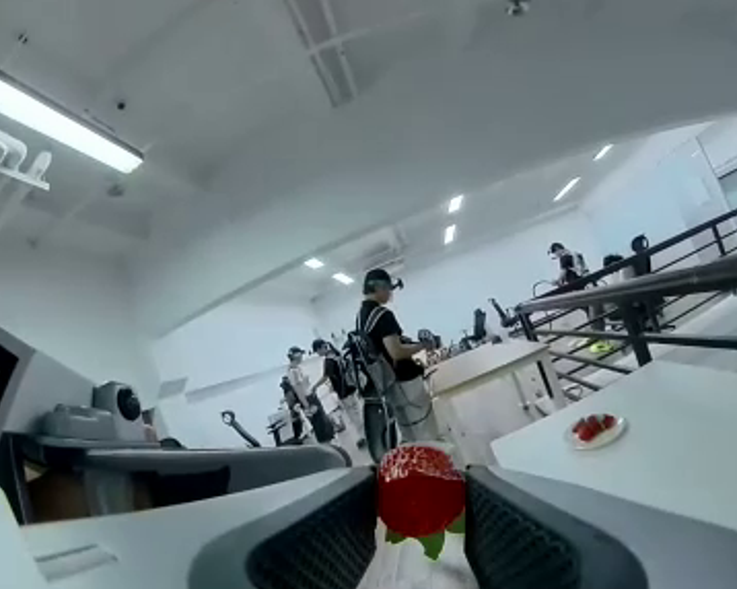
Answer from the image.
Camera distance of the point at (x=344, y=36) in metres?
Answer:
~1.73 meters.
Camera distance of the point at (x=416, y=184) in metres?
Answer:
~2.71 meters.
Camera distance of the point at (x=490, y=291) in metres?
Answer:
~5.81 meters.
